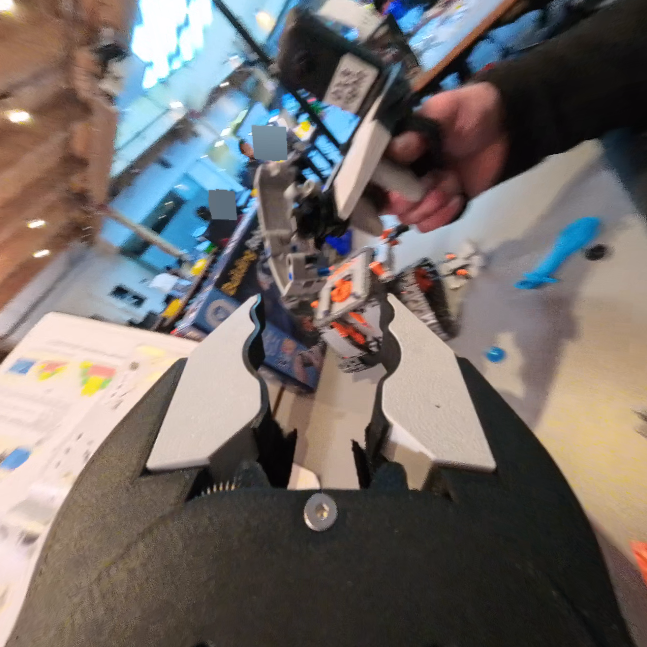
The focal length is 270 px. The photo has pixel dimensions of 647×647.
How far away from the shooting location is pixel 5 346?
4902 millimetres

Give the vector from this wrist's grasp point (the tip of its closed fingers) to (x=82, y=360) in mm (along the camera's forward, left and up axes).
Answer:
(207, 319, -65)

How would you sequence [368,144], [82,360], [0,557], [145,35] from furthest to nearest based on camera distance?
[145,35] → [82,360] → [0,557] → [368,144]

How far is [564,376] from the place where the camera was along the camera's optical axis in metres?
0.222

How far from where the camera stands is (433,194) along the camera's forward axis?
223 millimetres

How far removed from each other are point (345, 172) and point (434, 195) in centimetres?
9.9

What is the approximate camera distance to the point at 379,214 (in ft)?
0.780

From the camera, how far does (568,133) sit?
227 millimetres

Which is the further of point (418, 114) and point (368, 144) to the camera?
point (418, 114)

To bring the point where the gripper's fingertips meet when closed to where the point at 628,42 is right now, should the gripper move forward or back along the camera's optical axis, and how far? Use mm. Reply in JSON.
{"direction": "forward", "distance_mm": 43}

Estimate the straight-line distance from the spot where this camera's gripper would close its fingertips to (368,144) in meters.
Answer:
0.096

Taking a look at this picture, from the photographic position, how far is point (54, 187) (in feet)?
15.452

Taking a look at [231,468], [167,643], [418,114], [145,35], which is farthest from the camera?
[145,35]

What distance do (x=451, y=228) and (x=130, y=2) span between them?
5145 millimetres

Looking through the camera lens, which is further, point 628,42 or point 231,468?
point 628,42

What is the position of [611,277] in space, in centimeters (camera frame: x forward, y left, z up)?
(23.4, -24.8, 4.0)

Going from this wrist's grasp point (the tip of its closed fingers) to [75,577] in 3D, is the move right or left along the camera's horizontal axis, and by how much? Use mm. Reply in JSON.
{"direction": "left", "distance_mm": 41}

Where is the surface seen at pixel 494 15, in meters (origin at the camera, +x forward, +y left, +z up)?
(1.044, -0.658, 1.184)

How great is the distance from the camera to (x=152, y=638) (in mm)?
37

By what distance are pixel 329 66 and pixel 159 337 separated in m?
0.356

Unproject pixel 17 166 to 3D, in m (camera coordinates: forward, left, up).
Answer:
(3.569, 4.020, 2.062)

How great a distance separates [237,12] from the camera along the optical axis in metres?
4.715

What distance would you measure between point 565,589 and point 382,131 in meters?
0.203

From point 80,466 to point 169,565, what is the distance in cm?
34.7

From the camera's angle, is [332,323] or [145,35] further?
[145,35]

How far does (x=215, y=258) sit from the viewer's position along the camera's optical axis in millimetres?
4176

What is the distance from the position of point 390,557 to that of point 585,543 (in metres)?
0.036
